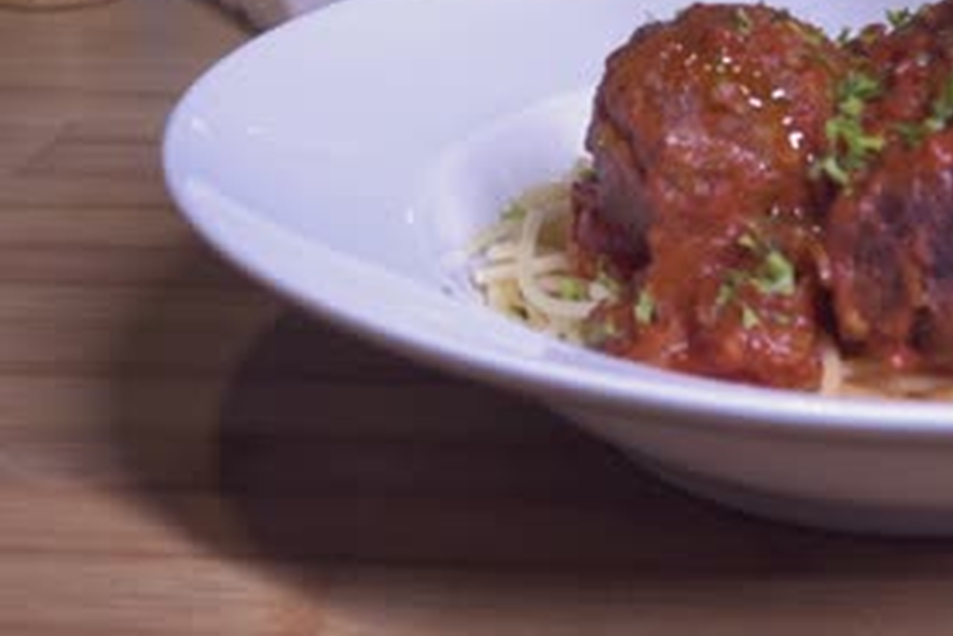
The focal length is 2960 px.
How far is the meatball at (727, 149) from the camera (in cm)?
61.1
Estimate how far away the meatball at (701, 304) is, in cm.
58.1
